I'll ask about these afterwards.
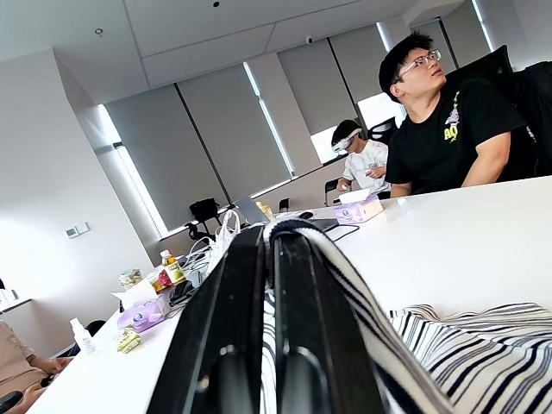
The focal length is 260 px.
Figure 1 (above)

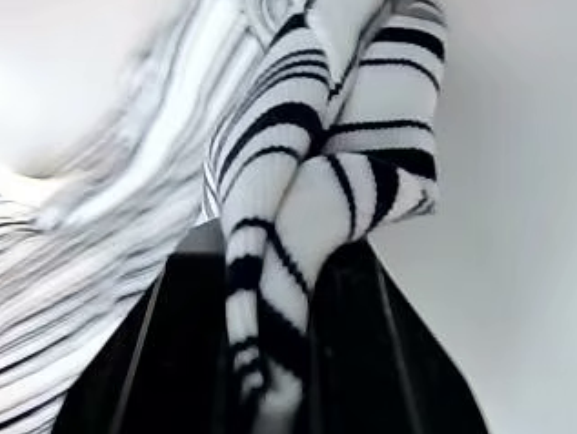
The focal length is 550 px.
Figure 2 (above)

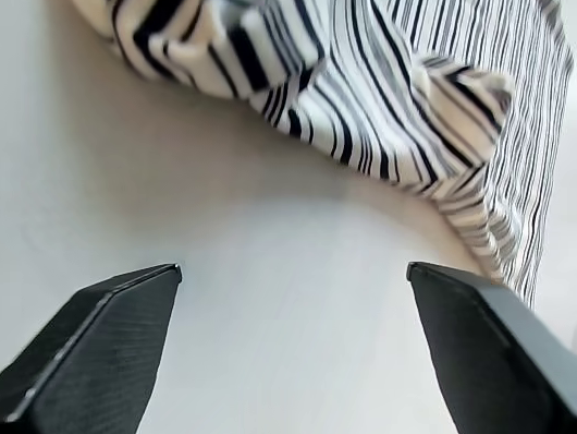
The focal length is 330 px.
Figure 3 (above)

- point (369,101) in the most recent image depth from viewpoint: 5.9 inches
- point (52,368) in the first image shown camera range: 49.2 inches
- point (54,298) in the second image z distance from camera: 9.5 inches
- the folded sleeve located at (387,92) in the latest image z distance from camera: 6.1 inches
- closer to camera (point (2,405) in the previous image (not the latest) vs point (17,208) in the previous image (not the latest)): point (2,405) in the previous image (not the latest)
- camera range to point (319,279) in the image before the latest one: 2.8 inches
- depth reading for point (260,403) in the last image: 5.0 inches
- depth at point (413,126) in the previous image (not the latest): 3.6 inches
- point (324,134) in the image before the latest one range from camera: 3.5 inches
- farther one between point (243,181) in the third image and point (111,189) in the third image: point (243,181) in the third image
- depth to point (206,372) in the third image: 4.4 inches
